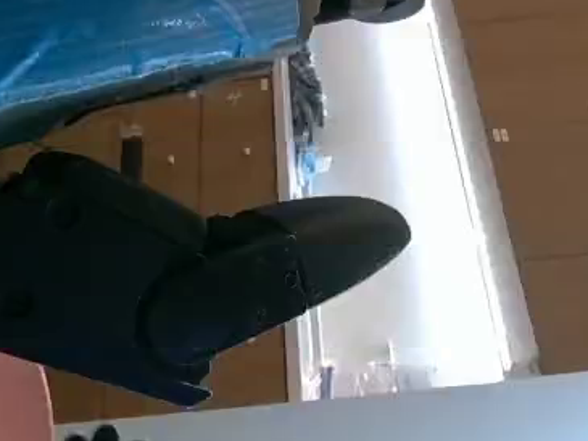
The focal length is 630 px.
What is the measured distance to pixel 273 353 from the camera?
1.787m

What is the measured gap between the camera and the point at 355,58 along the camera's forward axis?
8.860 feet

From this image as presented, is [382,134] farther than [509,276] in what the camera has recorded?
Yes

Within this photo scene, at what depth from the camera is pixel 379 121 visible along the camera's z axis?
8.328ft

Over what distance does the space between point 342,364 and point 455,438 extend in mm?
1198

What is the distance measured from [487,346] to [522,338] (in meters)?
0.362

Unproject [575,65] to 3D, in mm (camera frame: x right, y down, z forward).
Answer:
(931, -513, 2023)

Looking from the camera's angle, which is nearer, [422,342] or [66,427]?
[66,427]

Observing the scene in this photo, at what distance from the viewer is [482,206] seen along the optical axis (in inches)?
79.21

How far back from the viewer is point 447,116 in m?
2.462

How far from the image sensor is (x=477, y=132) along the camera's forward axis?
2.042m

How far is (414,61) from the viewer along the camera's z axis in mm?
2618

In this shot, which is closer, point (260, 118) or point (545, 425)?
point (545, 425)

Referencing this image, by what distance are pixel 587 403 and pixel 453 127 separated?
1.479 m

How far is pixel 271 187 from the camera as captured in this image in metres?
2.078

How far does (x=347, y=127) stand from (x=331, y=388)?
1.047 metres

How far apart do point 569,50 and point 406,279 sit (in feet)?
3.121

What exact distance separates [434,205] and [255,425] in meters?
1.453

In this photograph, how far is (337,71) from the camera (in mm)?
2691

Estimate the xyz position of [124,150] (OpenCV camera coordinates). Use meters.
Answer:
(-0.540, -0.226, 2.040)

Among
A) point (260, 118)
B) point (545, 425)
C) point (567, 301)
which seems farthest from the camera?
point (260, 118)

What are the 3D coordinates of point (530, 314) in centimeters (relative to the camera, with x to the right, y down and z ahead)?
(62.0, 24.6, 163.5)

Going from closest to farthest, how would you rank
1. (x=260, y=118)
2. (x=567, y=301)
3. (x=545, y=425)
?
(x=545, y=425), (x=567, y=301), (x=260, y=118)
